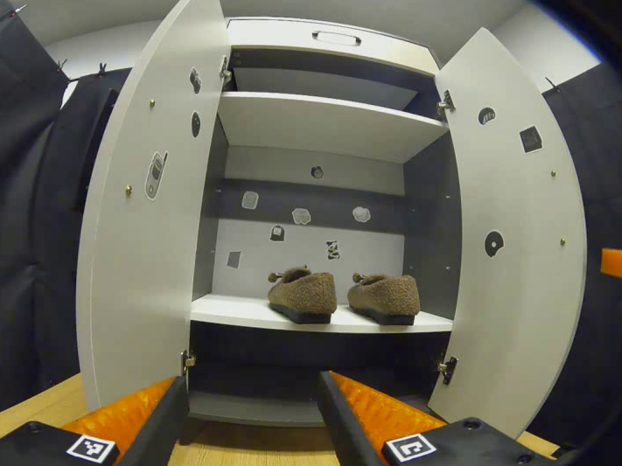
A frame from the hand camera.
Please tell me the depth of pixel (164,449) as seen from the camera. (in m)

0.072 metres from the camera.

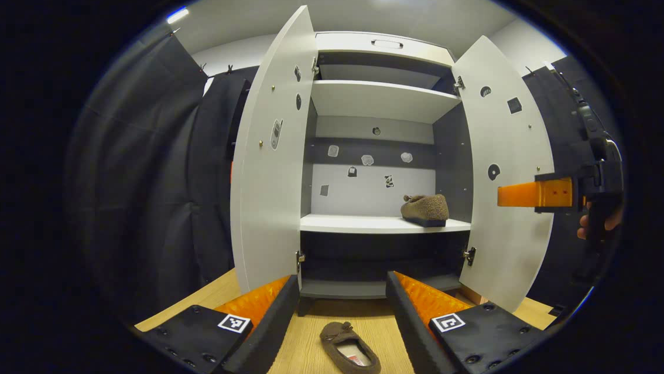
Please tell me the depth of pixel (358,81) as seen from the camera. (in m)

0.525 metres from the camera.

